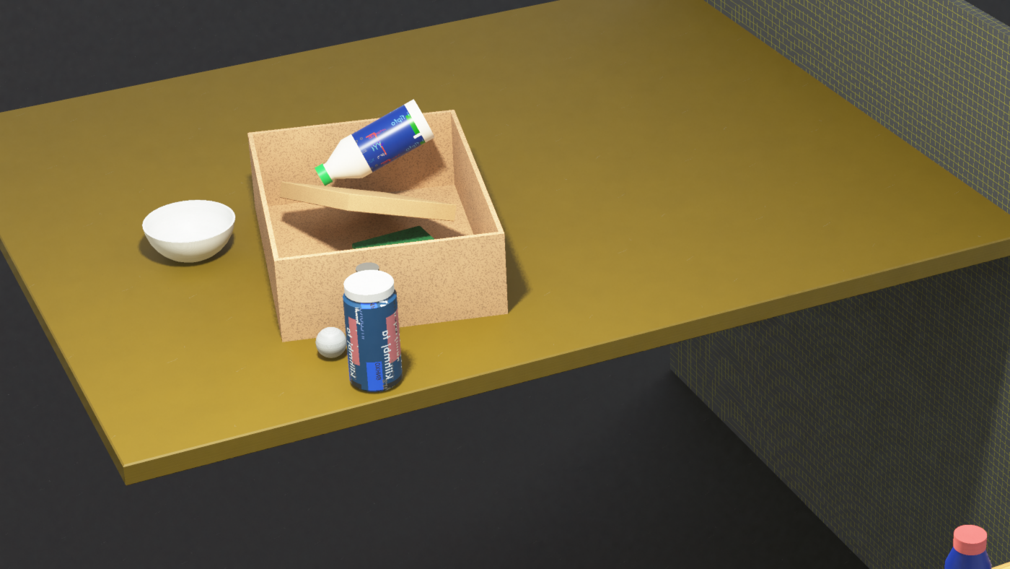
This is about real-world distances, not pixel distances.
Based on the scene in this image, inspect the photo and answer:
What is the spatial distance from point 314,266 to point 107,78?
9.919 ft

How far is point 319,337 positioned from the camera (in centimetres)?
295.1

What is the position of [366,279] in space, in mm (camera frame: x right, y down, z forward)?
(-171, -6, 2848)

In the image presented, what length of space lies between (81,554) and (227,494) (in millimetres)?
294

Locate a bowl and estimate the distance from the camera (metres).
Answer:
[190, 229], 3.269 metres

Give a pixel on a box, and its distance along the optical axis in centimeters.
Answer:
(368,201), 308.9 centimeters

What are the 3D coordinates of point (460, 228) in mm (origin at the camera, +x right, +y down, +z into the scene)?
(-63, -79, 3265)

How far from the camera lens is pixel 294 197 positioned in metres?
3.201

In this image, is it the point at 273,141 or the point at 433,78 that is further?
the point at 433,78

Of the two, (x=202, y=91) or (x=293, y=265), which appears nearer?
(x=293, y=265)

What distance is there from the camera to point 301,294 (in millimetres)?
2980

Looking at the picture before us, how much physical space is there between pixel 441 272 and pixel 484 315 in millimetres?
91

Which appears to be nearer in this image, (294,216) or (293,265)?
(293,265)

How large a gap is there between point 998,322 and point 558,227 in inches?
25.91

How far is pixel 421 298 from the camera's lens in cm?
301.6

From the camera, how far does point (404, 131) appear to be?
3242 millimetres

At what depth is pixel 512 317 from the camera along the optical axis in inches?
119.77

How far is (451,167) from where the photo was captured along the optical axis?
3.375 m

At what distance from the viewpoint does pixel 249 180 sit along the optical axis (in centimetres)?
343.5
